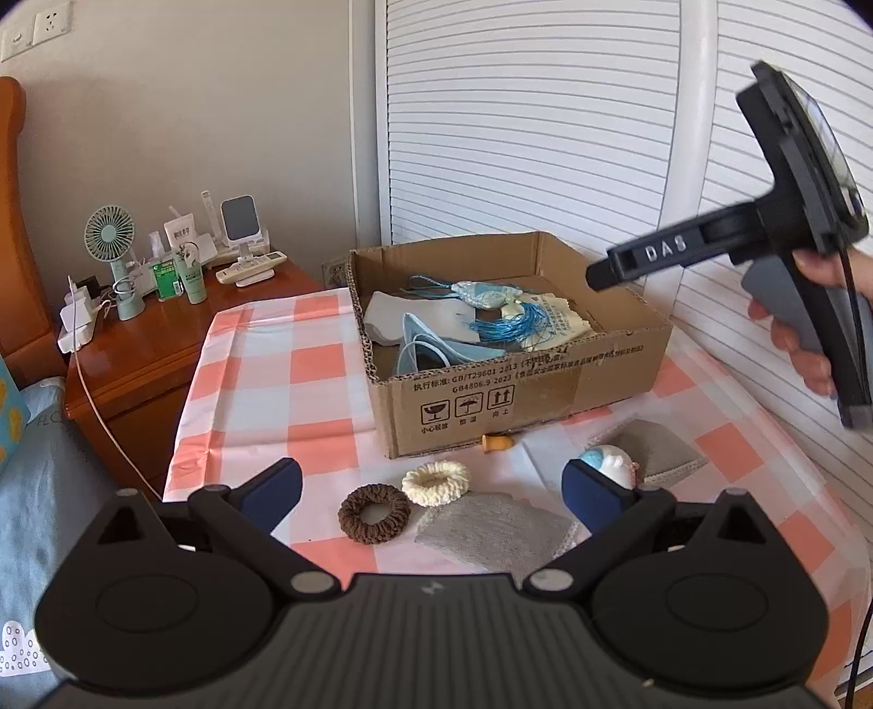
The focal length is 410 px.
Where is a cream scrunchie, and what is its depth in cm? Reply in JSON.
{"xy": [437, 483], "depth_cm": 26.5}
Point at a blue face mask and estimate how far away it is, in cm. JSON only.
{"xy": [419, 341], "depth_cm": 31.8}
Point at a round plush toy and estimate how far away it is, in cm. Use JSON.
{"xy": [607, 458], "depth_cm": 24.9}
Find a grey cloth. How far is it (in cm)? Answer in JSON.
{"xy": [495, 533], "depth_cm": 23.3}
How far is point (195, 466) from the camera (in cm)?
28.3
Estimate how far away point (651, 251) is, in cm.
17.0
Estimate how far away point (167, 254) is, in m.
0.592
